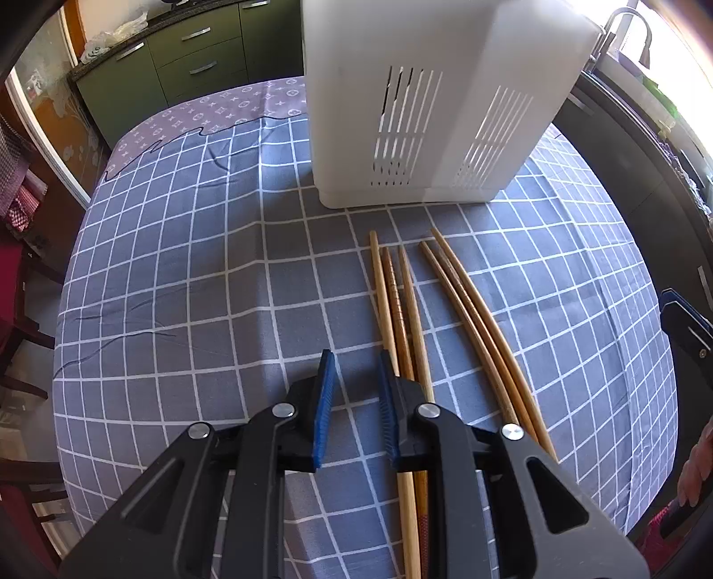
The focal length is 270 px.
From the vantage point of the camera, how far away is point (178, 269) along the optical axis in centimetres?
14.4

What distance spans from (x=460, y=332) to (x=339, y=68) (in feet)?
0.46

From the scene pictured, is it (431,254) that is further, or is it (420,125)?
(431,254)

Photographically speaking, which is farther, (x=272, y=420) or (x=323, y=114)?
(x=323, y=114)

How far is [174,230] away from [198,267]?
42 millimetres

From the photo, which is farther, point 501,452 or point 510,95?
point 510,95

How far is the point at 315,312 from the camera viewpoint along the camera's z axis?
0.14 meters

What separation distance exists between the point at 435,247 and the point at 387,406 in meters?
0.11

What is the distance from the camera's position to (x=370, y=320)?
141mm

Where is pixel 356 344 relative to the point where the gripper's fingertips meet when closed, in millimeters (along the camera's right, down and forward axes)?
(1, -8, 5)

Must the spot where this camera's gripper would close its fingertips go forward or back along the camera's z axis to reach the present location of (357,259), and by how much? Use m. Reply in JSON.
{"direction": "forward", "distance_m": 0.023}

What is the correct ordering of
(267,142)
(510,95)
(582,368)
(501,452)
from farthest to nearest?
(267,142) → (582,368) → (510,95) → (501,452)

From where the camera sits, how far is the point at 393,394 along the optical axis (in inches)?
3.49

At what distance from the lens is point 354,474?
0.361ft

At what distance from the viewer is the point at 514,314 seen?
0.15 meters

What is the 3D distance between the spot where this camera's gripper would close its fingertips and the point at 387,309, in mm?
32

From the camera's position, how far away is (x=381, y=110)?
0.329 ft

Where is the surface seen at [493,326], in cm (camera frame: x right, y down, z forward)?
(7.8, 1.9, 13.9)

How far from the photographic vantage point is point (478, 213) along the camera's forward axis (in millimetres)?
176

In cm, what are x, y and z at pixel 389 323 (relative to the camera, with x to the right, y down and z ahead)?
(1.8, 1.6, 13.6)

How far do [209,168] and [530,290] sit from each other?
25.2 centimetres

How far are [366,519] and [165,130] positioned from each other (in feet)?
1.21

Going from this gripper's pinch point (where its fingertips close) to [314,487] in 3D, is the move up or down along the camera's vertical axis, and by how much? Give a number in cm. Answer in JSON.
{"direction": "down", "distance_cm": 5.8}

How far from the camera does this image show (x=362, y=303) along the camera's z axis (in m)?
0.14

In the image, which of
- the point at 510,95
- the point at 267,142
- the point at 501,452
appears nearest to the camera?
the point at 501,452

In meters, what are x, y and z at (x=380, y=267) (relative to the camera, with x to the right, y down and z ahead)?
(0.014, -0.013, 0.149)

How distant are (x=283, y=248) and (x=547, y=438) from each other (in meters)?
0.19
